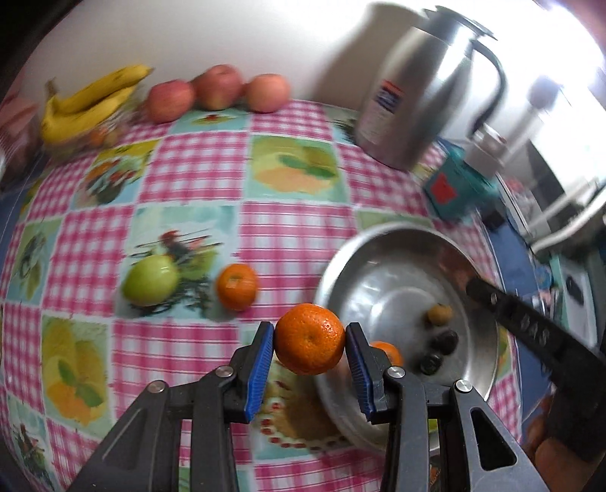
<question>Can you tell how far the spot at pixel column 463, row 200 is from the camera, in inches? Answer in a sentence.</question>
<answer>Looking through the camera, the spot at pixel column 463, row 200 is about 9.9 in away.</answer>
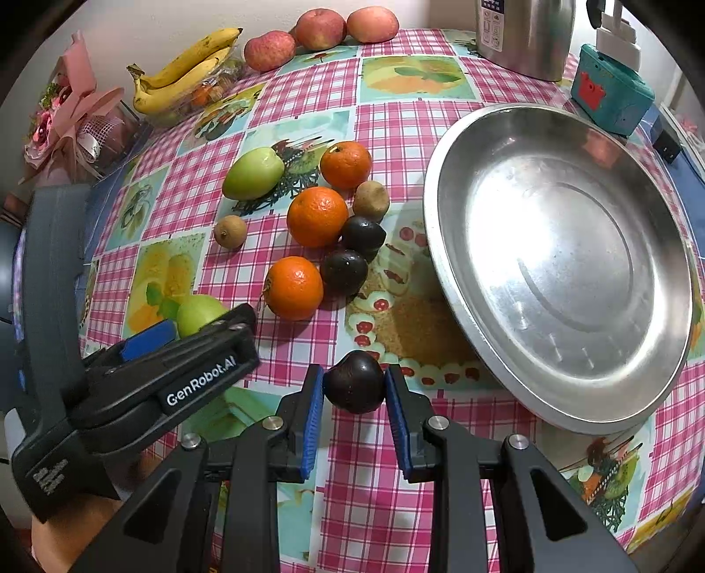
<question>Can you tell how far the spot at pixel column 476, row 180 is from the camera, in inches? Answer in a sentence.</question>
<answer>Looking through the camera, the spot at pixel column 476, row 180 is about 6.2 in away.</answer>
